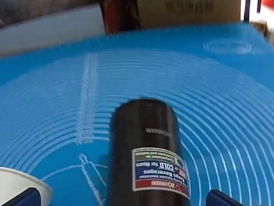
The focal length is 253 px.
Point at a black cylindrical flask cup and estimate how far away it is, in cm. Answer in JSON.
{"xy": [148, 180], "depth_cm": 16.5}
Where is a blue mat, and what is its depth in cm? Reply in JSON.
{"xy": [260, 129], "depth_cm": 26.6}
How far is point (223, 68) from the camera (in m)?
0.359
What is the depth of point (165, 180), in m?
0.166
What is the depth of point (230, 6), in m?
0.493
